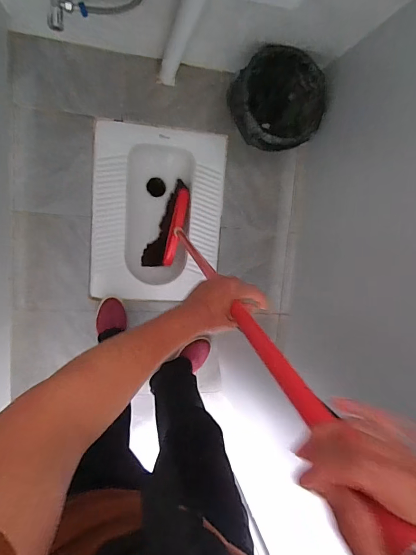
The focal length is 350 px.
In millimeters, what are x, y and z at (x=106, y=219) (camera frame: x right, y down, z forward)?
(-352, -202, 1216)

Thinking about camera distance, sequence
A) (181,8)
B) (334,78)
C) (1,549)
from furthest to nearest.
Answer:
(334,78)
(181,8)
(1,549)

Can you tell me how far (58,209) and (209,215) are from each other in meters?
0.500

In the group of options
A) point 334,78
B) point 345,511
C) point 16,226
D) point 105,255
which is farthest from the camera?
point 105,255

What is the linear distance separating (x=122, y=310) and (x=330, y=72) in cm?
96.7

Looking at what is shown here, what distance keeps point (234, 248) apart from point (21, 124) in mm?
796

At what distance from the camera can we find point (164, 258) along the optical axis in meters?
1.285

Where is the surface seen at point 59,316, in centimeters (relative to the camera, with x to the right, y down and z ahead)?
(-50.3, 13.1, 118.6)

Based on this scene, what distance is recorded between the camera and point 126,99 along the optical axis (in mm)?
1184

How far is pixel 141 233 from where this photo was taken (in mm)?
1340

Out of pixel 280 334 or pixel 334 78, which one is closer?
pixel 334 78

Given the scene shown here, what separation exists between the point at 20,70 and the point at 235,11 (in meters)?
0.631

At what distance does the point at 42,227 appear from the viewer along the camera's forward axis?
1.134 metres

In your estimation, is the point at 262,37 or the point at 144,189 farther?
the point at 144,189

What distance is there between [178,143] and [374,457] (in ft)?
3.848

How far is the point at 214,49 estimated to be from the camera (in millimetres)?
1047

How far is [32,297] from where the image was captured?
1138mm

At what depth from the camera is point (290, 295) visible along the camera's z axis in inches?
54.75

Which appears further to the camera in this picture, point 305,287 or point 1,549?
point 305,287

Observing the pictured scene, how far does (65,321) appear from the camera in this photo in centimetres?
119.5

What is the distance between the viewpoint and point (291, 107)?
1156mm

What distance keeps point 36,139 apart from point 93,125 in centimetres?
17.8

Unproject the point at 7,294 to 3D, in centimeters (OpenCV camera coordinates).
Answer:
(-61.8, 5.2, 108.0)
